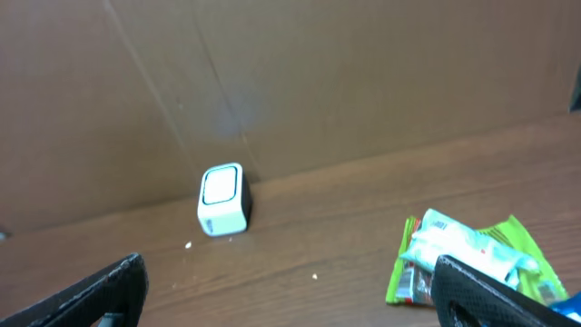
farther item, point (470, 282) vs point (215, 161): Point (215, 161).
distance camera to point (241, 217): 55.1 cm.
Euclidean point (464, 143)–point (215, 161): 53.7 cm.
